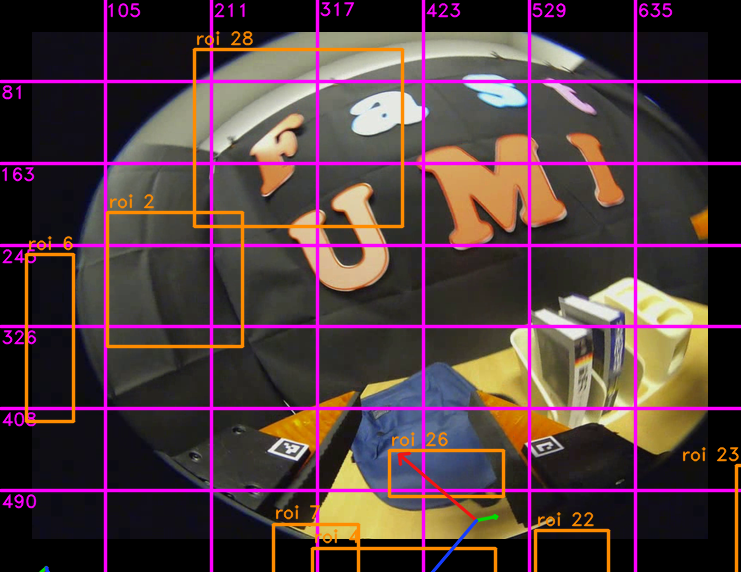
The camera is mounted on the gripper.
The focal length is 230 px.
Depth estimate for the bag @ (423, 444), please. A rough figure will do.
~0.31 m.
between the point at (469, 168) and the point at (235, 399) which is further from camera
The point at (235, 399).
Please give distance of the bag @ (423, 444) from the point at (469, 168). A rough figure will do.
~0.73 m.
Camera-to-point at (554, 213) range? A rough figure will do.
~0.42 m.
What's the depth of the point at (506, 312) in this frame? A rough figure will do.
~0.58 m.
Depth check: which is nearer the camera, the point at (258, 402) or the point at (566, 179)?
The point at (566, 179).
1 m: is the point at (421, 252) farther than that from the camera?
Nope.
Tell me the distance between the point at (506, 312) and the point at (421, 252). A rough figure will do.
~0.33 m.
